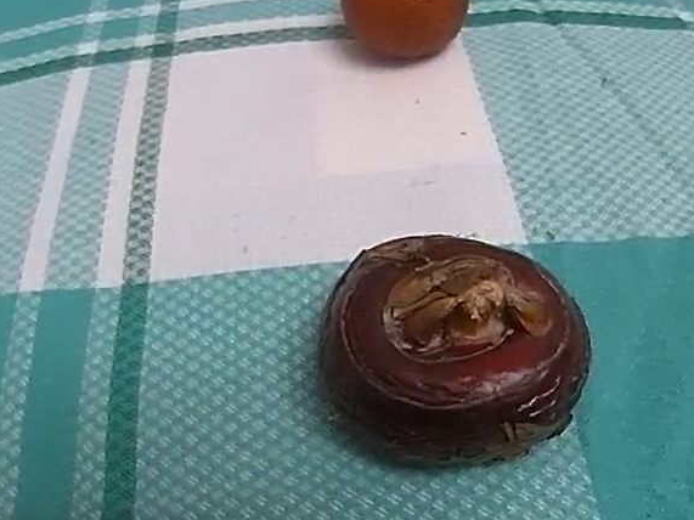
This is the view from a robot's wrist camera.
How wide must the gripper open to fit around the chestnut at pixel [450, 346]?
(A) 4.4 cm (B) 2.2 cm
A
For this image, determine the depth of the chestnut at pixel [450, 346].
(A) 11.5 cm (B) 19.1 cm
A
